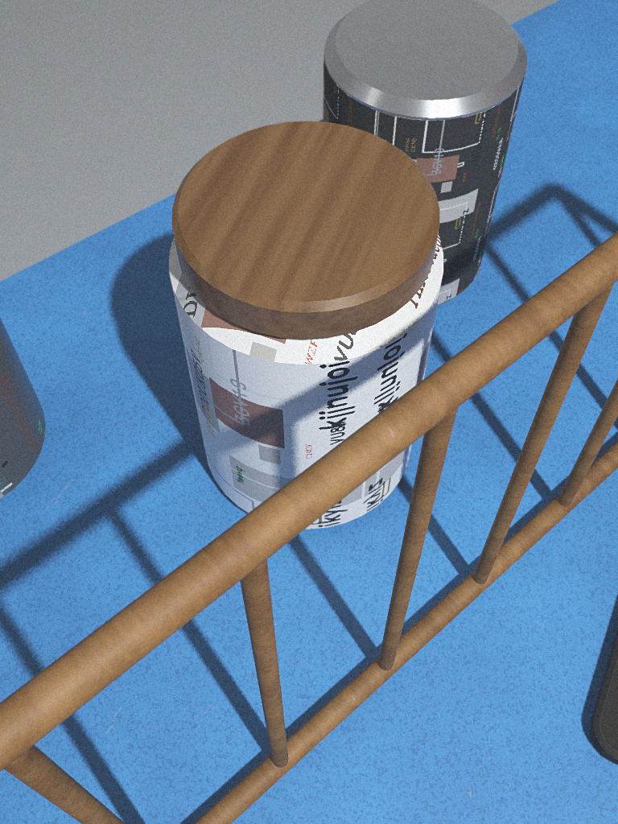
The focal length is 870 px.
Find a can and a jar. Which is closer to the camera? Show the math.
Can: at (434, 105), depth ≈ 29.8 cm
Jar: at (302, 299), depth ≈ 22.4 cm
Compare the depths: 22.4 < 29.8
Closer: jar
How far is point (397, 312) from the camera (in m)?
0.242
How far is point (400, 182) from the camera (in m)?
0.248
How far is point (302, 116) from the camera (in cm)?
148.7
